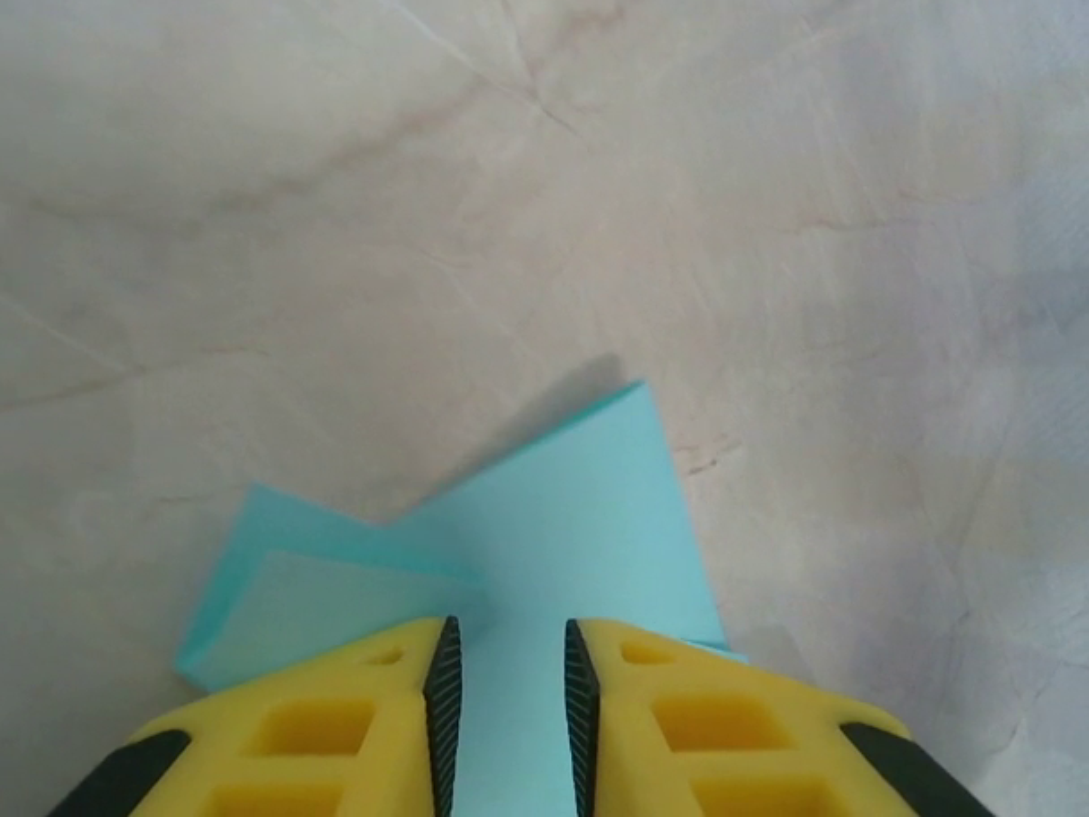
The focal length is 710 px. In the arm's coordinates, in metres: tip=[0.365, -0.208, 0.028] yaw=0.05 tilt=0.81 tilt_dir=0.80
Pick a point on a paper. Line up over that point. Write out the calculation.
Paper: pixel (552, 513)
Where the gripper would land: (473, 640)
Offset right in the picture ≈ 0.015 m
Offset up in the picture ≈ 0.017 m
Picture right, in the arm's axes = (cos(yaw), sin(yaw)) = (cos(0.05), sin(0.05)) = (0.999, 0.050)
Picture up, in the arm's axes = (-sin(yaw), cos(yaw)) = (-0.050, 0.999)
Move = offset right × picture right + offset up × picture up = 0.015 × (0.999, 0.050) + 0.017 × (-0.050, 0.999) = (0.014, 0.018) m
Goal = tip + move = (0.365, -0.208) + (0.014, 0.018) = (0.379, -0.190) m
Distance to move = √(0.014² + 0.018²) = 0.023 m
Lined up to begin with (within 0.02 m)? 0.023 ≥ 0.02, so no
